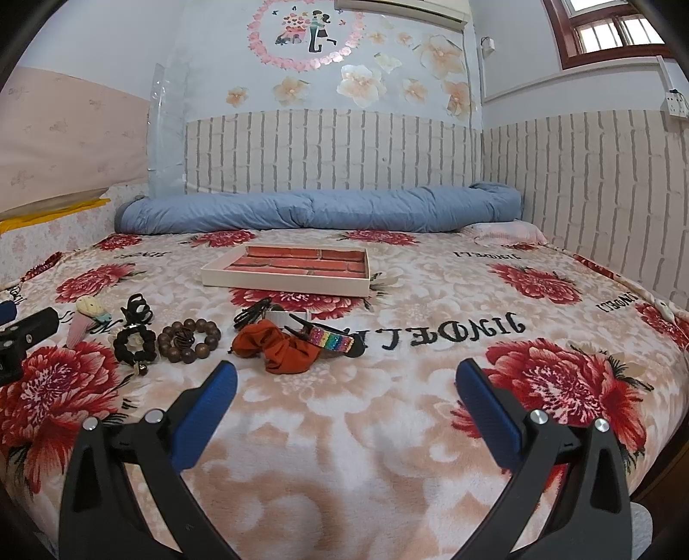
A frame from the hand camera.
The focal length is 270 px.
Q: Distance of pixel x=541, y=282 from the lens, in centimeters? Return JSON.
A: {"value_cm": 57}
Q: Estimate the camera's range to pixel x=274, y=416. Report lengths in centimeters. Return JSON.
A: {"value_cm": 20}
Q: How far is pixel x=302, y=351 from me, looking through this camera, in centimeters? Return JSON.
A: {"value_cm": 26}
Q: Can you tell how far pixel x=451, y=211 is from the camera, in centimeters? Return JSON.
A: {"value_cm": 105}
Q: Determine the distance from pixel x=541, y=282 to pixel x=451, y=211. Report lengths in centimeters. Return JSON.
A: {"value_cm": 57}
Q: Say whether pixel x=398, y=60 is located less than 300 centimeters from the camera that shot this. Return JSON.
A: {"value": true}
